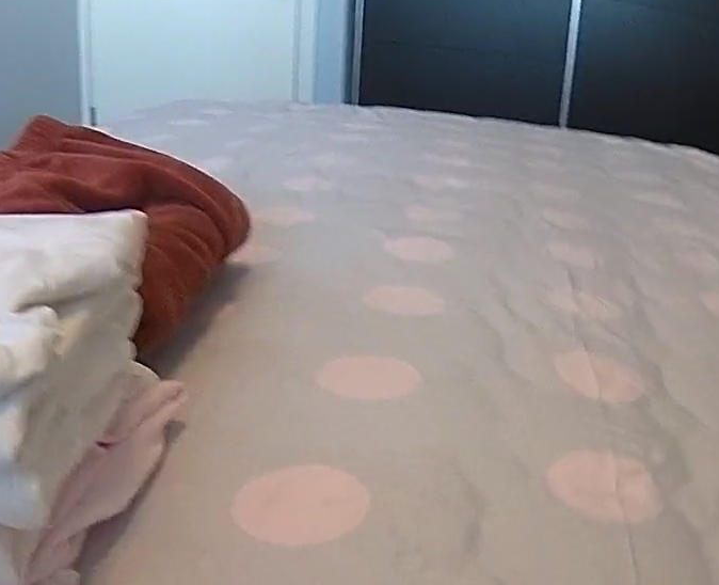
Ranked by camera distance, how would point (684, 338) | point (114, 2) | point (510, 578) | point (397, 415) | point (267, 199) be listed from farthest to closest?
point (114, 2) → point (267, 199) → point (684, 338) → point (397, 415) → point (510, 578)

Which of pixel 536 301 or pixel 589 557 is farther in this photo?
pixel 536 301

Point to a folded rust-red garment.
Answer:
(116, 195)

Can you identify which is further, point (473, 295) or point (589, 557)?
point (473, 295)

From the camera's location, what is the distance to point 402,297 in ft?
2.253

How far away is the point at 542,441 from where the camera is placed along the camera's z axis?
48.4 cm

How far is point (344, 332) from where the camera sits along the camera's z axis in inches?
24.03

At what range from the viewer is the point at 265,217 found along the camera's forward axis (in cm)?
88.9

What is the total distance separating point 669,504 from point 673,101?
2178 mm

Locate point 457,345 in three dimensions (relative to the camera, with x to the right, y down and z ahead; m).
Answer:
(0.074, 0.039, 0.602)

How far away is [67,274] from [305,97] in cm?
230.7

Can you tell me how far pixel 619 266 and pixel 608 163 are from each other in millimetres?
571

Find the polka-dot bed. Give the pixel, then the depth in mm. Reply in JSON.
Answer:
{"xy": [479, 396], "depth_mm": 531}

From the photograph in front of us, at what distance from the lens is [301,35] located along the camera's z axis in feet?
8.117

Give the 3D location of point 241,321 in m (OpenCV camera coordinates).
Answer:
(-0.092, 0.022, 0.620)

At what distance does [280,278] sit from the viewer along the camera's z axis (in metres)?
0.711

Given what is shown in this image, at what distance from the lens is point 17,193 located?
0.511m

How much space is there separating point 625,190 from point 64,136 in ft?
2.746

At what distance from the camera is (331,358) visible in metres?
0.572
